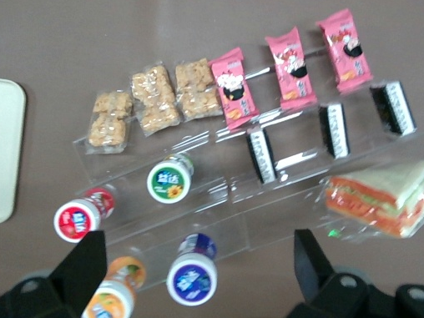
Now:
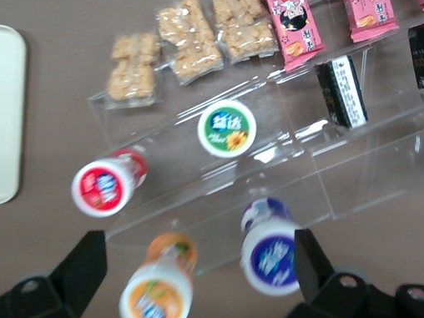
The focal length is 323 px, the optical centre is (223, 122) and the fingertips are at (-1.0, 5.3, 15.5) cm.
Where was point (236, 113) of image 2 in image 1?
[175, 172]
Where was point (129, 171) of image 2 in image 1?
[97, 209]
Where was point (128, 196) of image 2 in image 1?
[94, 229]
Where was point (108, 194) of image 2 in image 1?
[79, 226]
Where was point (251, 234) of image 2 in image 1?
[176, 261]
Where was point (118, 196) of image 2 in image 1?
[86, 229]
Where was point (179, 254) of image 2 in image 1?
[128, 274]
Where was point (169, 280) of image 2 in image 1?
[116, 293]
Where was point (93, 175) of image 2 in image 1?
[70, 212]
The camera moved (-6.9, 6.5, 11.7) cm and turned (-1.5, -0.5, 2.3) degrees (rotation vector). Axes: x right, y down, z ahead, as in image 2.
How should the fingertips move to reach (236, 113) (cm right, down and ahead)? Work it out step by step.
Same point in image 1: (175, 172)
Lens distortion: small
Corrected for the turn = (175, 172) rotated by (1.5, 0.5, -2.3) degrees = (180, 165)
Disparity in x = 180 − 236 = -56 px
Pixels from centre = 180 − 223 = -43 px
Depth = (focal length × move right − pixels from centre × move ahead) / disparity = (323 × (-6.9) − (-43) × 11.7) / (-56) = (-2228.7 − (-503.1)) / (-56) = -1725.6 / (-56) = 30.8 cm
Right of the camera = (x − centre x) × depth / focal length = (236 − 223) × 30.8 / 323 = 1.2 cm
Down from the camera = (y − centre y) × depth / focal length = (113 − 122) × 30.8 / 323 = -0.9 cm
From the fingertips = (right, down, depth) − fingertips = (1.2, -0.9, 30.8) − (-1.0, 5.3, 15.5) = (2.2, -6.2, 15.3) cm
Between the fingers? no
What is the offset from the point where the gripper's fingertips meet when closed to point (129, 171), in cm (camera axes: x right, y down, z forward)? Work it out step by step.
Same point in image 1: (97, 209)
Lens distortion: small
Corrected for the turn = (97, 209) rotated by (1.5, 0.5, -2.3) degrees = (104, 205)
Disparity in y = 205 − 171 = 34 px
Pixels from centre = 205 − 122 = 83 px
Depth = (focal length × move down − pixels from centre × move ahead) / disparity = (323 × 6.5 − 83 × 11.7) / 34 = (2099.5 − 971.1) / 34 = 1128.4 / 34 = 33.2 cm
Right of the camera = (x − centre x) × depth / focal length = (129 − 223) × 33.2 / 323 = -9.7 cm
Down from the camera = (y − centre y) × depth / focal length = (171 − 122) × 33.2 / 323 = 5.0 cm
From the fingertips = (right, down, depth) − fingertips = (-9.7, 5.0, 33.2) − (-1.0, 5.3, 15.5) = (-8.7, -0.3, 17.7) cm
Between the fingers? no
